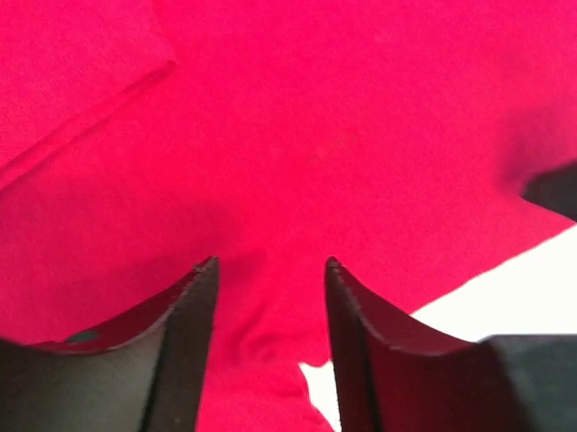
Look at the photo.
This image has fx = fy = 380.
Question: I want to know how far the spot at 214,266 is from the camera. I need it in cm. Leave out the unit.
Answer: 14.0

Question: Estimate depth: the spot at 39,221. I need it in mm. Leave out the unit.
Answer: 162

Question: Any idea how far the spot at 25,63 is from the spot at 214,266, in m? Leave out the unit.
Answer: 0.111

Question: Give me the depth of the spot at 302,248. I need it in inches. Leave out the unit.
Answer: 8.2

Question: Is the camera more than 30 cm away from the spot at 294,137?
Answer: no

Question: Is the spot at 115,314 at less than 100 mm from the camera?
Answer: no

